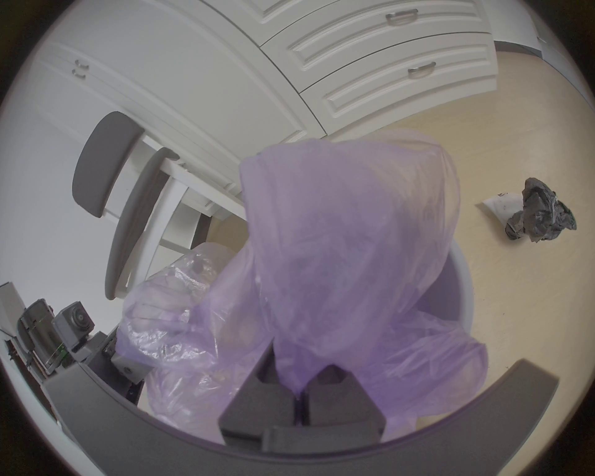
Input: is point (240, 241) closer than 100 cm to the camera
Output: Yes.
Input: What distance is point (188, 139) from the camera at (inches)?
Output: It's 18.8 in away.
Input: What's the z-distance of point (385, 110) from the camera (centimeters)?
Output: Somewhere near 42.1 cm.
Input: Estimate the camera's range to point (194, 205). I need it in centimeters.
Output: The camera is 80.0 cm from point (194, 205).
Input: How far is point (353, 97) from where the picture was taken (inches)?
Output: Its depth is about 15.4 in.
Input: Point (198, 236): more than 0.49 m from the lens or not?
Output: Yes.
